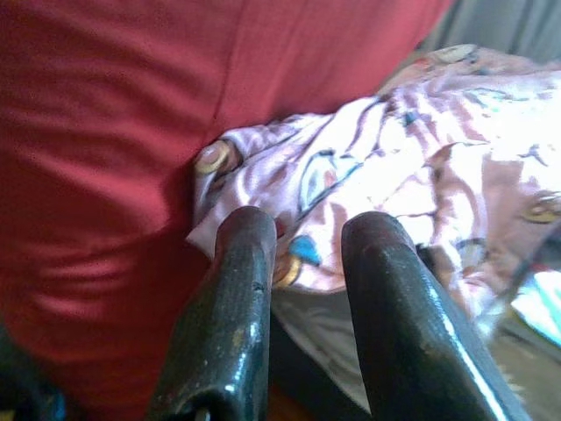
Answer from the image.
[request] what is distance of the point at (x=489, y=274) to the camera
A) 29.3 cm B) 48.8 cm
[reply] B
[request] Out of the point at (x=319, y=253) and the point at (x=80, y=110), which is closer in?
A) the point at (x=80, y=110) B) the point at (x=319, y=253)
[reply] A
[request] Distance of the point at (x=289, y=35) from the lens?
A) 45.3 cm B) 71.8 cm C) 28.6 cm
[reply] A
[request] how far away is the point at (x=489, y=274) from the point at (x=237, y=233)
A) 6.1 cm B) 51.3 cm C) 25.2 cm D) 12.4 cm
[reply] B
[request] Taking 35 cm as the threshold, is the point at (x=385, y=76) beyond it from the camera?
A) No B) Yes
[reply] B
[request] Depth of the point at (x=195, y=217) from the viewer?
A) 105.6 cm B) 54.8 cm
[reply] B
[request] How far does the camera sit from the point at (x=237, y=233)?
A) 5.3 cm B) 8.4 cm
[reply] B
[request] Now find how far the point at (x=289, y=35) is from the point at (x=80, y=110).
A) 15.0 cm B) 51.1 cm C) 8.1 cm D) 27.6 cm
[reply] D
